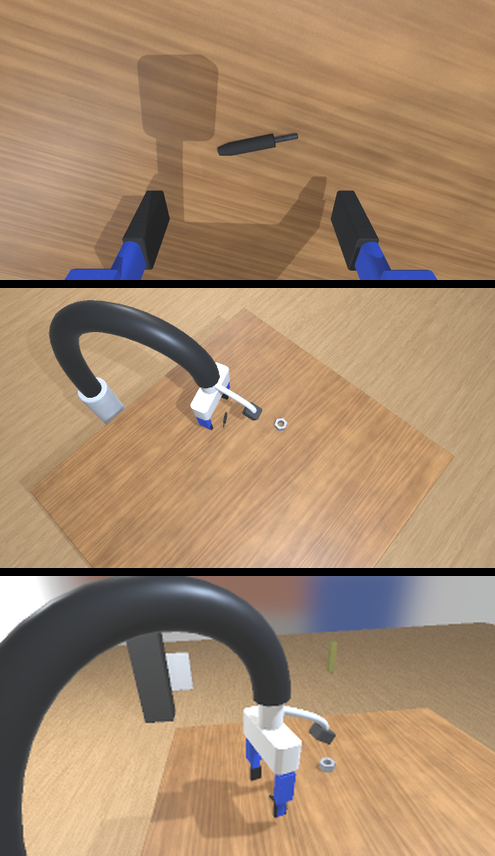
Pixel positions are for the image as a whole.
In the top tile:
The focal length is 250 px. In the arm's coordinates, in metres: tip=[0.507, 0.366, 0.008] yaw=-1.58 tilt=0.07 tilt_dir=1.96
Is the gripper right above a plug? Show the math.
Plug: at (253, 144)
Spot straight below the gripper: (252, 171)
Offset right in the image ≈ 0.002 m
Offset up in the image ≈ 0.027 m
Image right, in the arm's axes = (cos(yaw), sin(yaw)) = (cos(-1.58), sin(-1.58)) = (-0.009, -1.000)
Image up, in the arm's axes = (-sin(yaw), cos(yaw)) = (1.000, -0.009)
Move = offset right × image right + offset up × image up = 0.002 × (-0.009, -1.000) + 0.027 × (1.000, -0.009) = (0.027, -0.002) m
New position = tip + move = (0.507, 0.366) + (0.027, -0.002) = (0.534, 0.364) m
Length of the move = √(0.027² + (-0.002)²) = 0.027 m
Lined up (within 0.02 m)? 0.027 ≥ 0.02, so no
